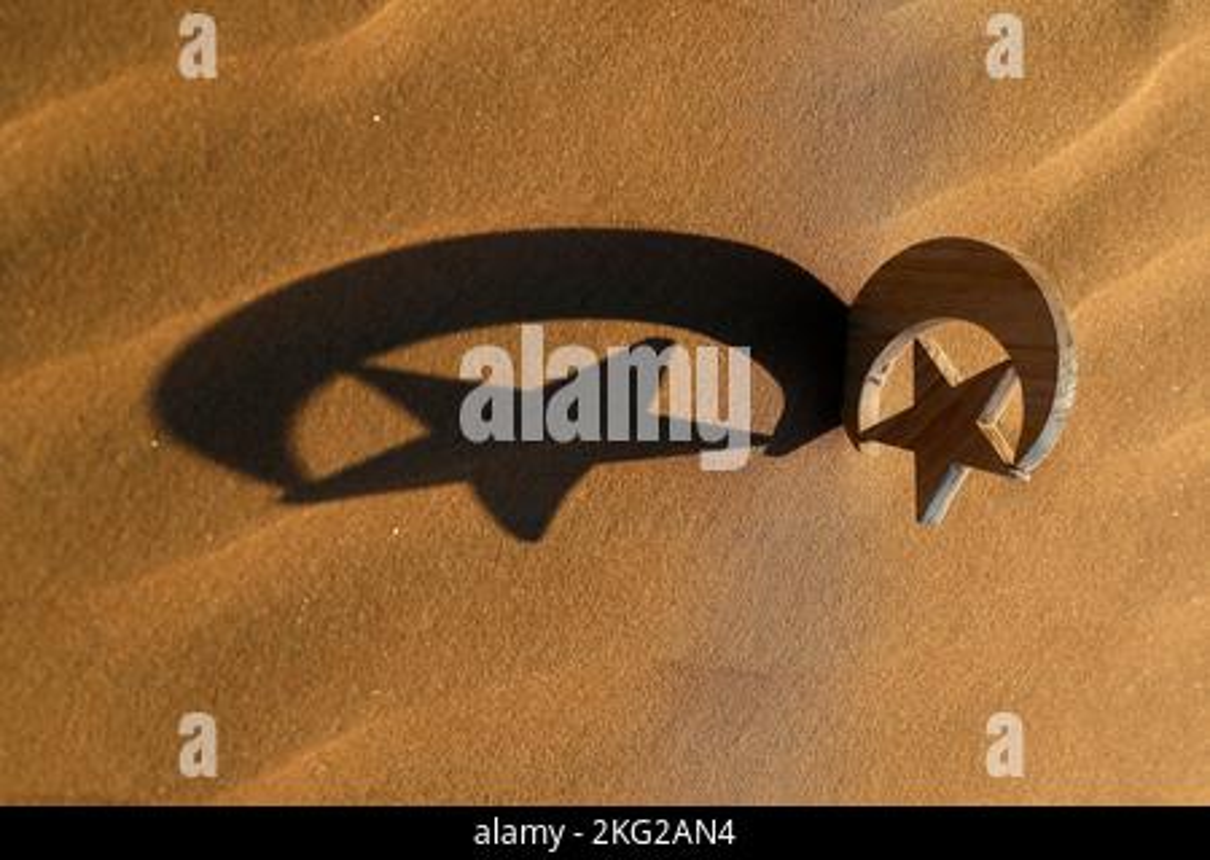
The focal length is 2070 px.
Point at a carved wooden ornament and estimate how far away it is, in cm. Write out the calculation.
Location: (937, 382)
Edges: (945, 514), (955, 240)
Span in the image = √((955 − 945)² + (514 − 240)²) = 274 px
Actual span ≈ 14.5 cm
Depth = focal length × actual span ÷ span in the image = 2070 × 14.5 ÷ 274 = 109.5 cm
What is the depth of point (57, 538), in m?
1.113
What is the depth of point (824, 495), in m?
1.214
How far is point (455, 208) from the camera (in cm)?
115.1
